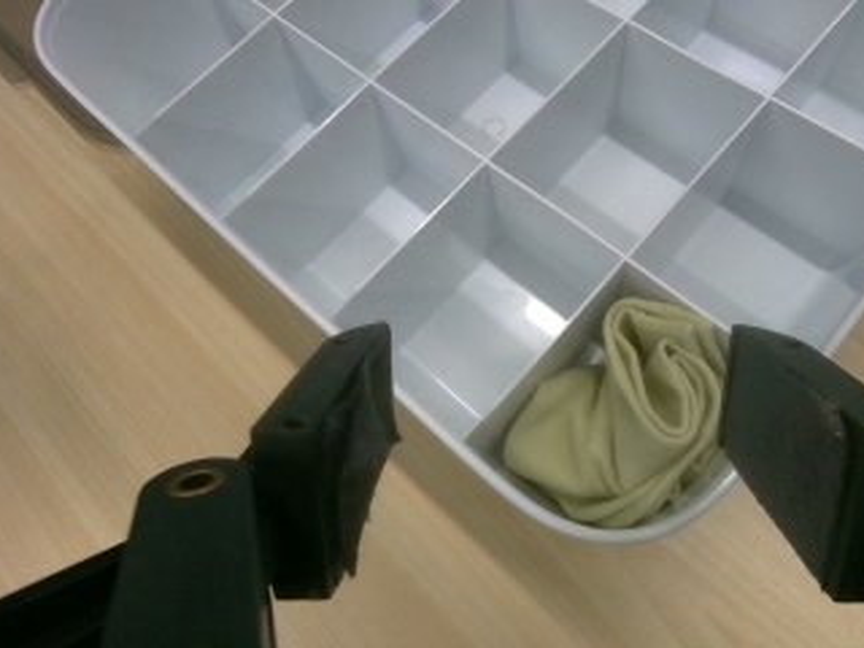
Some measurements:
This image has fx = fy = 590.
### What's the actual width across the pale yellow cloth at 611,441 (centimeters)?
Something like 5.4 centimeters.

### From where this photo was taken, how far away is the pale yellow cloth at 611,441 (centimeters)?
About 18.6 centimeters.

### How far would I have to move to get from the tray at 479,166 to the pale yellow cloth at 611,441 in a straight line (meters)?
0.104 meters or so.

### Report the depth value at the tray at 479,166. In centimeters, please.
It's roughly 20.7 centimeters from the lens.

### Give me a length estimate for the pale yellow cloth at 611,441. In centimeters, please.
Around 7.8 centimeters long.

